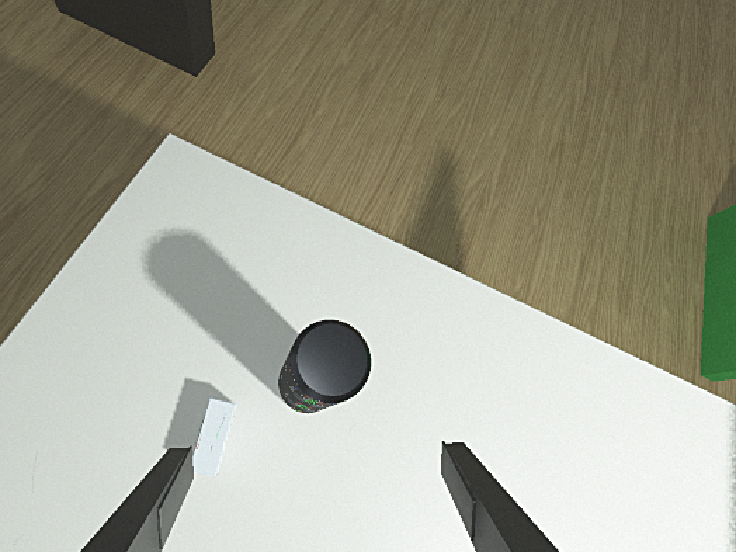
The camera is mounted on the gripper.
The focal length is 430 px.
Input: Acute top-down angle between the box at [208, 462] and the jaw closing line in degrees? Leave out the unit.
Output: 78
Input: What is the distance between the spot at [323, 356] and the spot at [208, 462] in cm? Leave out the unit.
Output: 14.5
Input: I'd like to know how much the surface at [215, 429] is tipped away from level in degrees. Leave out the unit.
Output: 0
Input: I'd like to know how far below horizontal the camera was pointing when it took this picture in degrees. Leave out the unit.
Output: 65
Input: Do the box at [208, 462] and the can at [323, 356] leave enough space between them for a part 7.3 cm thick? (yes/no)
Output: no
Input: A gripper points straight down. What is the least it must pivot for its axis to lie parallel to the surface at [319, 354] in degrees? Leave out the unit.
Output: 90
